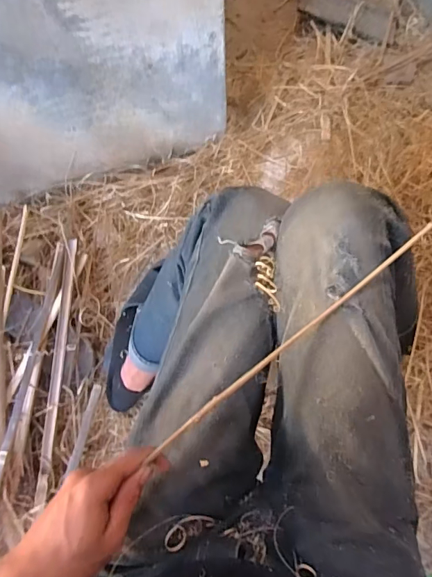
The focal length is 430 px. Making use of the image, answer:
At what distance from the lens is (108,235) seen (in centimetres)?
98.0

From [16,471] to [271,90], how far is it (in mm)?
1046

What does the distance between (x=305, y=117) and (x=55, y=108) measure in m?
0.606

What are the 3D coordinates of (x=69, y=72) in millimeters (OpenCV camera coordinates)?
(-268, -394, 781)

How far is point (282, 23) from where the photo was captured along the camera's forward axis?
1253 millimetres

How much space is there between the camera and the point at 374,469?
15.73 inches

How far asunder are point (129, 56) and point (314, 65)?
591 millimetres

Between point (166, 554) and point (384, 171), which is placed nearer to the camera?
point (166, 554)

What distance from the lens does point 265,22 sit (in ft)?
4.133

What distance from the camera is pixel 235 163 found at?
1032mm

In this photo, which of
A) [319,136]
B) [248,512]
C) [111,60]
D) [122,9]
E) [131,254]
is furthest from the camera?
[319,136]

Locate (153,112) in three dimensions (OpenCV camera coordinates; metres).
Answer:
(-0.136, -0.383, 0.930)

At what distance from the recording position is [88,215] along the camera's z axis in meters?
1.006

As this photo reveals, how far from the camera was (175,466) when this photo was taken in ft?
1.438

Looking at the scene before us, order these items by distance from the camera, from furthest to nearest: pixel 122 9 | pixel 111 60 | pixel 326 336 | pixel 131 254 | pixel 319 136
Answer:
pixel 319 136, pixel 131 254, pixel 111 60, pixel 122 9, pixel 326 336

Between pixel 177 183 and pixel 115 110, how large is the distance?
0.691 feet

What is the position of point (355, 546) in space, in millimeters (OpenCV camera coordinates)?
(126, 233, 395)

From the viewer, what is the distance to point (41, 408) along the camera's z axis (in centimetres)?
86.1

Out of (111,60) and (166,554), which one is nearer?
(166,554)

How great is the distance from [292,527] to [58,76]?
0.801m

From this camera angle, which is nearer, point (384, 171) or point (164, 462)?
point (164, 462)

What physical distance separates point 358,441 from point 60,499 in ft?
0.883

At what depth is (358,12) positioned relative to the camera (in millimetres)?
1176
